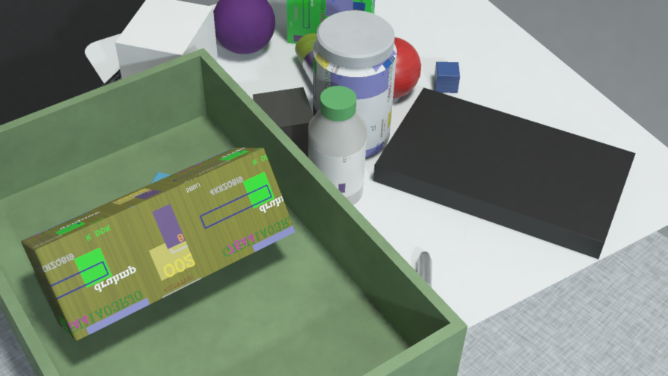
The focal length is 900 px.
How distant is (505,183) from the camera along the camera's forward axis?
0.801m

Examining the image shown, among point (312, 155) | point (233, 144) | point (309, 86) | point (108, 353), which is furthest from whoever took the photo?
point (309, 86)

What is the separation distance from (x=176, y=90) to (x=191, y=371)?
0.284 m

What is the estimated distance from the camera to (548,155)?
2.713 ft

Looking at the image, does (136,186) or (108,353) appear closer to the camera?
(108,353)

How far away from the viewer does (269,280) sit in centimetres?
74.5

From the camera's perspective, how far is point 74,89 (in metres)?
1.290

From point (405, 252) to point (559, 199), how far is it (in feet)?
0.472

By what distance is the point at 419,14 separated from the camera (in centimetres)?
101.6

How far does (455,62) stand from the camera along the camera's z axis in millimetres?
920

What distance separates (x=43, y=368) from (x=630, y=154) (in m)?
0.542

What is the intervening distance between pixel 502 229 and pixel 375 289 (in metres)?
0.145

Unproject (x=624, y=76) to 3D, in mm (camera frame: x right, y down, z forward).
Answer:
(728, -279, 2256)

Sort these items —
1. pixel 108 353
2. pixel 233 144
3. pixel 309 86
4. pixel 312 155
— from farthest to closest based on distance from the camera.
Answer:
pixel 309 86, pixel 233 144, pixel 312 155, pixel 108 353

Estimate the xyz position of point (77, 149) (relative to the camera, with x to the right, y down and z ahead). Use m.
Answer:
(-0.234, -0.035, 0.819)

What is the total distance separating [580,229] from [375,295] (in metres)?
0.188

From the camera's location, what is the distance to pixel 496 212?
2.581 ft

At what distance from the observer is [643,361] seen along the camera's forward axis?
2.303 feet

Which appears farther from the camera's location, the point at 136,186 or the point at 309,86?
the point at 309,86

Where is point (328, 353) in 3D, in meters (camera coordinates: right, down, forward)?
(-0.004, 0.128, 0.697)

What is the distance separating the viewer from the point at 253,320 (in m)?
0.718

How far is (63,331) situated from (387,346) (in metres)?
0.254

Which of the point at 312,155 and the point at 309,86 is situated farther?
the point at 309,86
